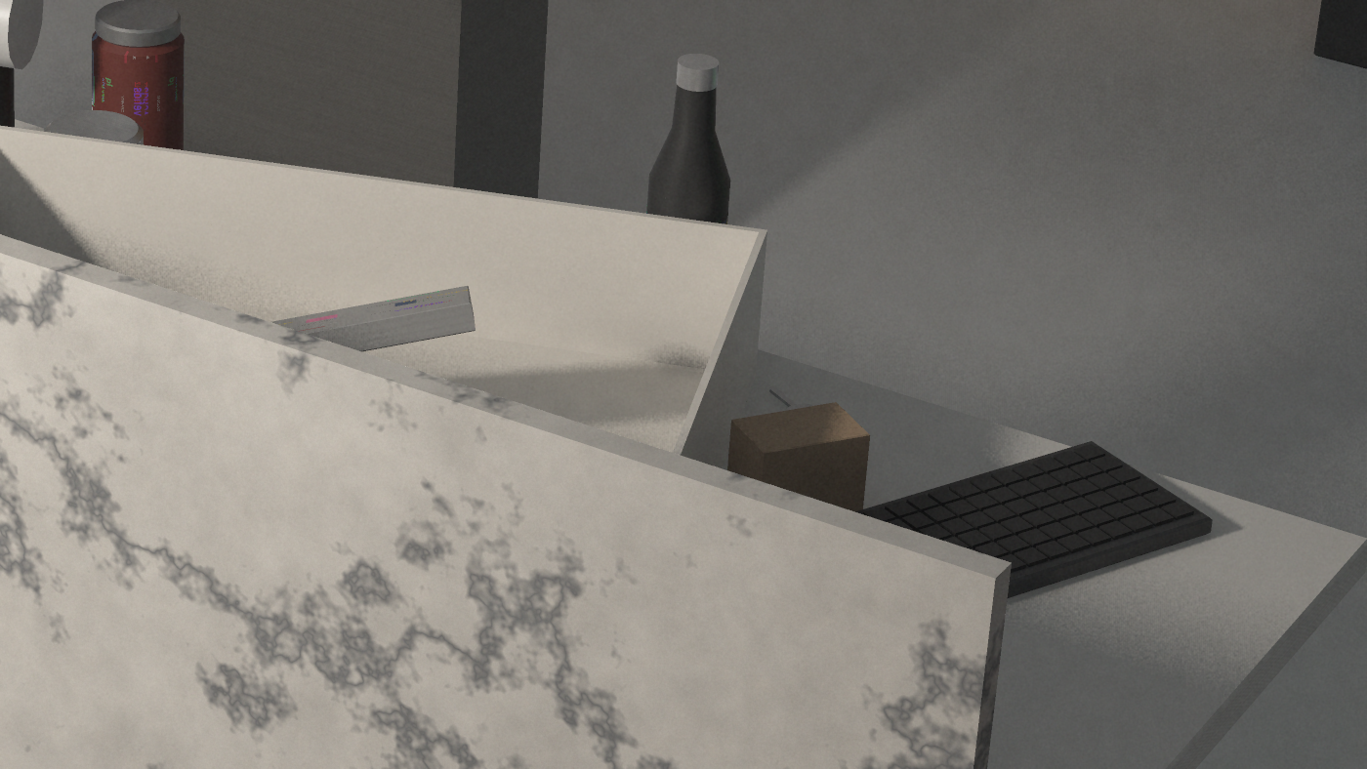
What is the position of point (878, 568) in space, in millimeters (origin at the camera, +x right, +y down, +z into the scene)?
(104, 98, 2177)

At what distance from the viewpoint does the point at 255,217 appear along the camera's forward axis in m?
3.016

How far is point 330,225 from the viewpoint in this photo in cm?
300.8

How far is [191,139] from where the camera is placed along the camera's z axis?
4.796 m

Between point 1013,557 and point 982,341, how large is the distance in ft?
7.817

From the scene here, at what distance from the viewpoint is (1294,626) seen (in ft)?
8.979

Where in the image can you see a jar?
(141, 68)

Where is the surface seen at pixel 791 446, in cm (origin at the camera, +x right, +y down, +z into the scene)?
(7.3, 4.2, 276.6)

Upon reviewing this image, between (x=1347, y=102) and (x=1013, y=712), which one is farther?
(x=1347, y=102)

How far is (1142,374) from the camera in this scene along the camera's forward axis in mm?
5075

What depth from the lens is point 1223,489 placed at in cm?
482.2

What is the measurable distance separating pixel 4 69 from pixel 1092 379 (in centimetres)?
220.5

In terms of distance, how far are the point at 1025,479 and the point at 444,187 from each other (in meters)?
0.481

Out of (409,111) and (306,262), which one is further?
(409,111)

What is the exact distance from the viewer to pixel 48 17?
19.216ft

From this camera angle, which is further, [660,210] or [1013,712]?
[660,210]

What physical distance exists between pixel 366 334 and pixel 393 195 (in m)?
0.234

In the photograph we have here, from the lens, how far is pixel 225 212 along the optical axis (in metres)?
3.018
